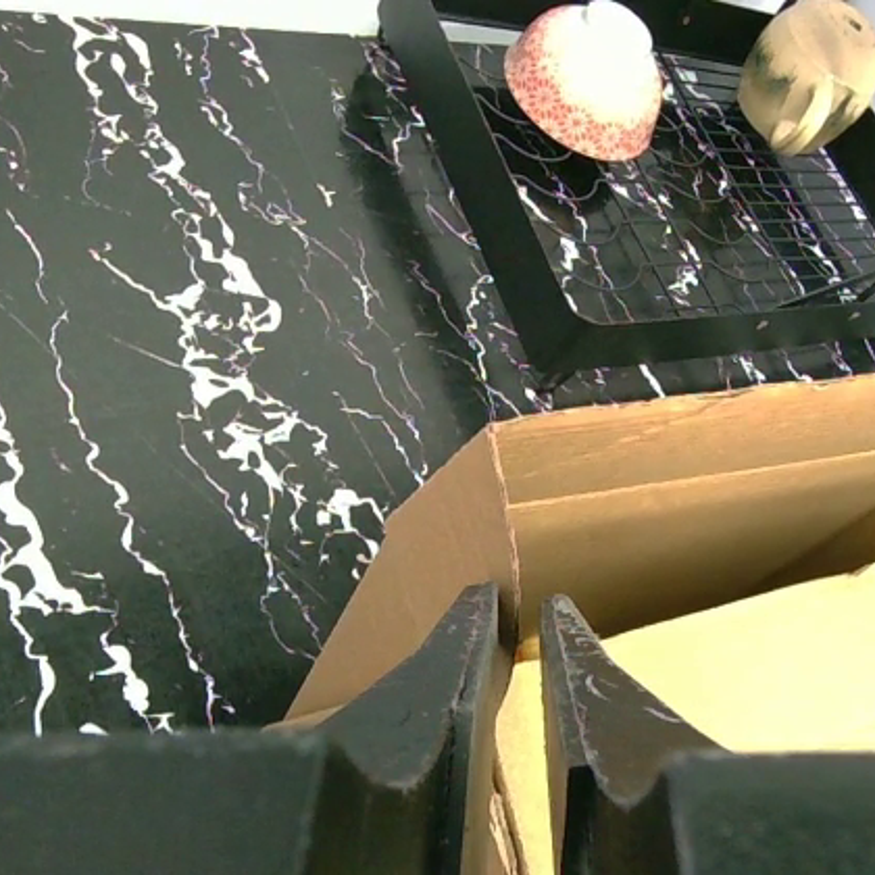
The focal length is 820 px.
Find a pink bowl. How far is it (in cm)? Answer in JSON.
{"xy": [584, 78], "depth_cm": 52.0}
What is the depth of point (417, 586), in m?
0.186
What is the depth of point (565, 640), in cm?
11.9
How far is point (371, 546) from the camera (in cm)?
38.4
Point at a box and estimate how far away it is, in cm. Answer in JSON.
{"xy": [834, 519], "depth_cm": 34.2}
